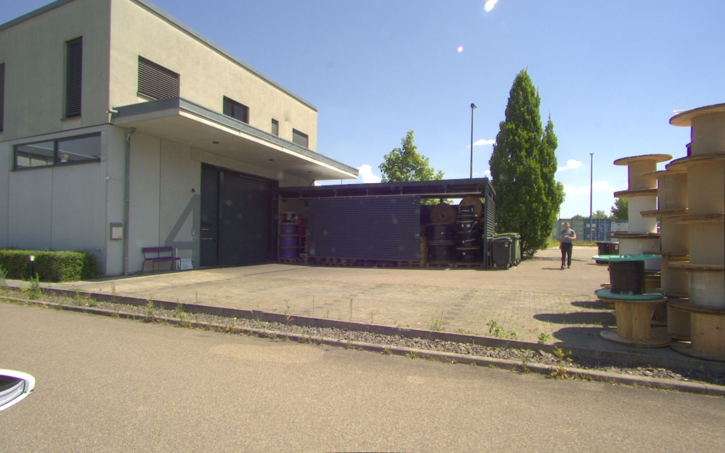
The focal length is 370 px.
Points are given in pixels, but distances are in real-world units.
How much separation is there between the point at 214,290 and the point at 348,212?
8832mm

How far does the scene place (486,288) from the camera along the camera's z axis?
9709mm

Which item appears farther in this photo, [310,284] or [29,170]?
[29,170]

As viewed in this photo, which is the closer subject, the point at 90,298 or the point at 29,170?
the point at 90,298

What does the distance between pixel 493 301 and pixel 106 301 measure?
8.52 meters

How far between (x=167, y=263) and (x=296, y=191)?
7.69 m

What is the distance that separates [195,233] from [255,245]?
4.09 metres

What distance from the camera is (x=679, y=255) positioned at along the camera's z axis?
498cm

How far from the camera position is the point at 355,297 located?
8.43m

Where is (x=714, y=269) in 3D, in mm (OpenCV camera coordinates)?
(3952, 393, 4163)

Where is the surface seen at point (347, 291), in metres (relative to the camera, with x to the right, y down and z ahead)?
(-0.39, 1.41, 9.33)

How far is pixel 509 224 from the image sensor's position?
719 inches

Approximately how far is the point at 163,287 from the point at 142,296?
80.4 inches

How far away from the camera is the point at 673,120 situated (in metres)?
4.67

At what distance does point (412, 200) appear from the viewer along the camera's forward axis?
16.0 meters

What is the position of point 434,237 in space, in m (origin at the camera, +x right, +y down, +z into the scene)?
(3.10, 0.16, 16.16)

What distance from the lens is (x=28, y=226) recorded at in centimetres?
1374

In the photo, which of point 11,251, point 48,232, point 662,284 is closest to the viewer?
point 662,284

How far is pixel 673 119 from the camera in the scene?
15.2 ft

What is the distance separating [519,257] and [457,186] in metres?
4.00

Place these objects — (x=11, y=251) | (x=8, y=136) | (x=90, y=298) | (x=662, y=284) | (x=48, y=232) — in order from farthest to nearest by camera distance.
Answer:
(x=8, y=136)
(x=48, y=232)
(x=11, y=251)
(x=90, y=298)
(x=662, y=284)

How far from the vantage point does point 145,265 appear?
512 inches

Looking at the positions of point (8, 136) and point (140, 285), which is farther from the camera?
point (8, 136)
